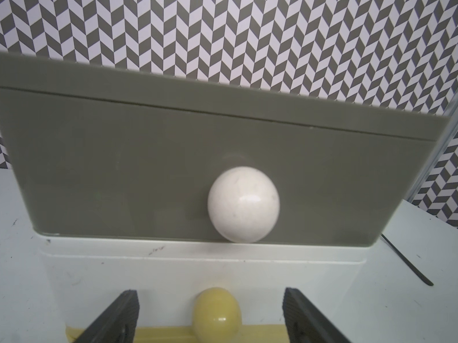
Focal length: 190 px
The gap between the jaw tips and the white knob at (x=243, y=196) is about 52 millimetres.
